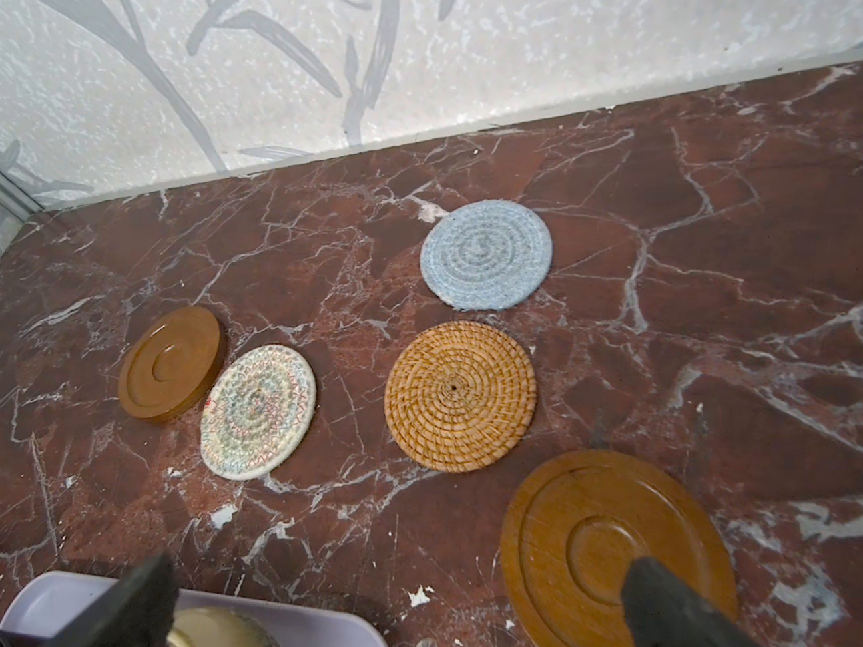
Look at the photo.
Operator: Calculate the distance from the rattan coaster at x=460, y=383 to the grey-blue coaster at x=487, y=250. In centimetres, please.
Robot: Around 11.2 cm.
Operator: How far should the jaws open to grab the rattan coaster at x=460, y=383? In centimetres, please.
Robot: It measures about 10.3 cm.
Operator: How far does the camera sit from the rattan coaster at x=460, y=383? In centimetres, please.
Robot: Looks like 31.9 cm.
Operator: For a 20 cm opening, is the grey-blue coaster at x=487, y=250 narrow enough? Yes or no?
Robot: Yes
